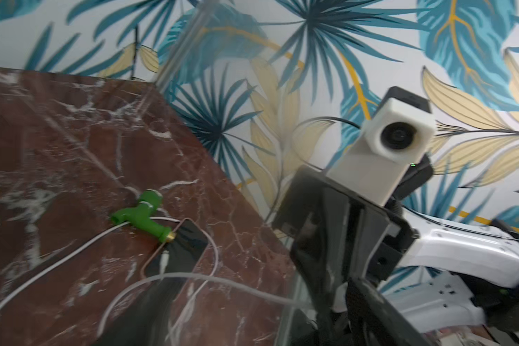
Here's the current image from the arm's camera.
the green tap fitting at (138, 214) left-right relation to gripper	left
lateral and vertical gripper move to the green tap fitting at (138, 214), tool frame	left: 20.8 cm and down: 18.3 cm
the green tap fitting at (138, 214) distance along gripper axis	26.1 cm
